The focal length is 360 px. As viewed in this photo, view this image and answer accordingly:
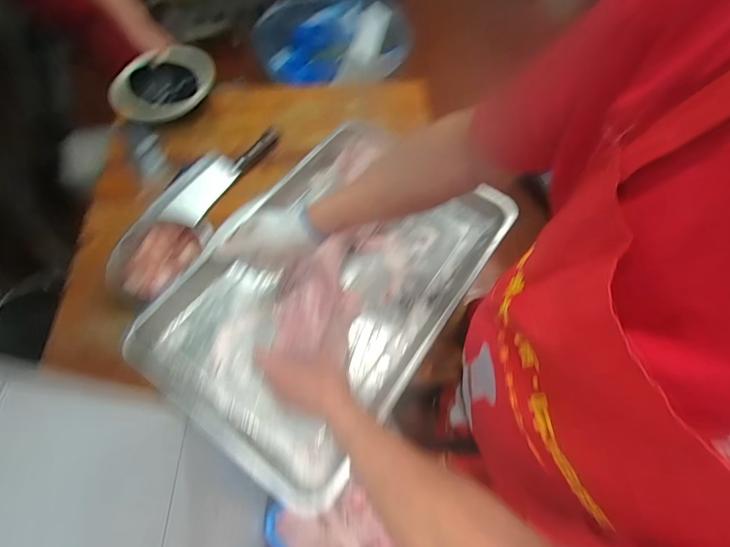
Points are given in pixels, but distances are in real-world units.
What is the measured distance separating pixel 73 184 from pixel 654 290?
1807 millimetres

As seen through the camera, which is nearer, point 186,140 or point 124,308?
point 124,308

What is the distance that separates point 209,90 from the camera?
86.7cm

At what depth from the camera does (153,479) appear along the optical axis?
95.0cm

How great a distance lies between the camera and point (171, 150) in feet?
2.921

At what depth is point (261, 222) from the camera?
0.492 meters

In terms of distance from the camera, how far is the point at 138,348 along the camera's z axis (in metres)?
0.541

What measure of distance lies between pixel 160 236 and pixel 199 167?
0.183 meters

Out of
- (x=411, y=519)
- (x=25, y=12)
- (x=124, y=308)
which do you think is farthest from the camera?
(x=25, y=12)

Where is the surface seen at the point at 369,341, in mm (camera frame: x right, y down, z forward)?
(7, 112, 585)

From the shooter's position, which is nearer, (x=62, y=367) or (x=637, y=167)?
(x=637, y=167)

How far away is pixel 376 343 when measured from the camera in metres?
0.585

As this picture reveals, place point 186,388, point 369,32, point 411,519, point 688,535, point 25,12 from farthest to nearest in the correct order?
1. point 25,12
2. point 369,32
3. point 186,388
4. point 411,519
5. point 688,535

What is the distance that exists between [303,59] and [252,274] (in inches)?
37.24

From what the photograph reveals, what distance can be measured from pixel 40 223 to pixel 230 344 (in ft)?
4.003

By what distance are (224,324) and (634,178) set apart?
0.562 m

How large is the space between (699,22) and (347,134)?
60.8cm

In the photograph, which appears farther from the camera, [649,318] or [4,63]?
[4,63]

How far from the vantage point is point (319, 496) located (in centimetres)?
45.8

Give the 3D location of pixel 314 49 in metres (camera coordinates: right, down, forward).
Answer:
(-0.169, -0.745, 1.182)

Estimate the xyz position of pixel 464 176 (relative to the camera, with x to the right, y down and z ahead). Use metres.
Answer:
(0.126, -0.123, 0.450)

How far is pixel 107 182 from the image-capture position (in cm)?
80.9

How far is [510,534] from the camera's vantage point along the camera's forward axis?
252 millimetres
